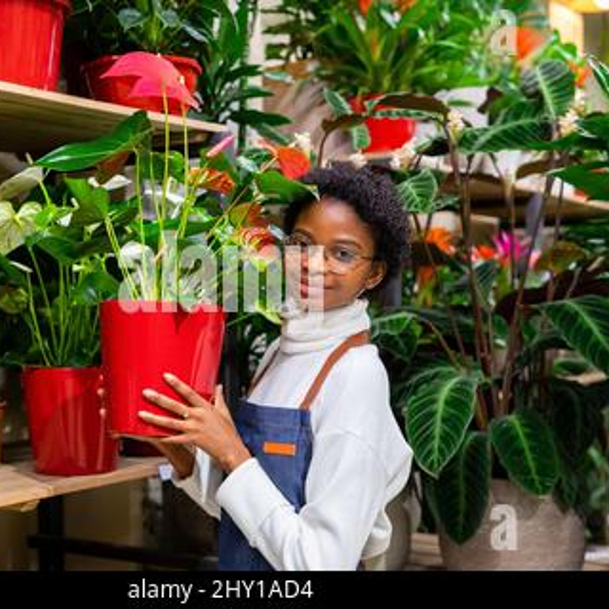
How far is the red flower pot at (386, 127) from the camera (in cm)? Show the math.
Edges: (350, 99), (412, 138)
True size ≈ 17.2 cm
Apparent size = √((412 − 350)² + (138 − 99)²) = 73 px
Focal length ≈ 920 px
Depth = focal length × true size ÷ apparent size = 920 × 17.2 ÷ 73 = 216.8 cm
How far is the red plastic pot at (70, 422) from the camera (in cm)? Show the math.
Edges: (70, 367), (70, 476)
True size ≈ 17.4 cm
Apparent size = 476 − 367 = 109 px
Depth = focal length × true size ÷ apparent size = 920 × 17.4 ÷ 109 = 146.9 cm
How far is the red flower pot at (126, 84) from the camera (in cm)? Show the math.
Edges: (83, 71), (196, 89)
True size ≈ 20.1 cm
Apparent size = √((196 − 83)² + (89 − 71)²) = 114 px
Depth = focal length × true size ÷ apparent size = 920 × 20.1 ÷ 114 = 162.2 cm
